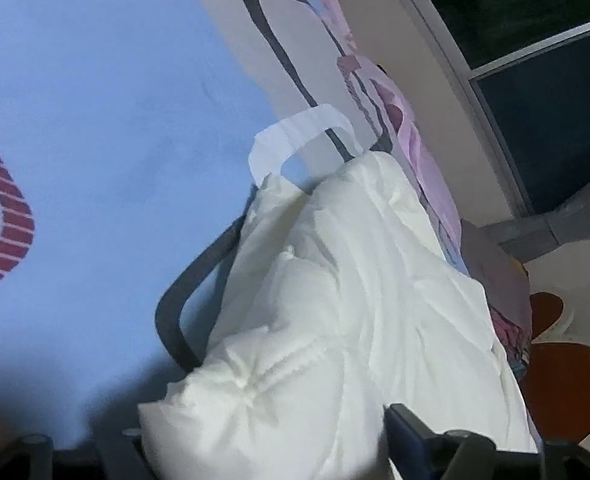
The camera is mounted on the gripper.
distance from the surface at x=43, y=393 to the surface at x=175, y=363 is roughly 55 mm
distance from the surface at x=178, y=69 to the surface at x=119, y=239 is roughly 118 mm
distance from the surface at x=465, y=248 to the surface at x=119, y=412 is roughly 1834 mm
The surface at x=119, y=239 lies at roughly 154 mm from the camera.
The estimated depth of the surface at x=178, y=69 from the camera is 228 mm.
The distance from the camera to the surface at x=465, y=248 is 1797 mm.
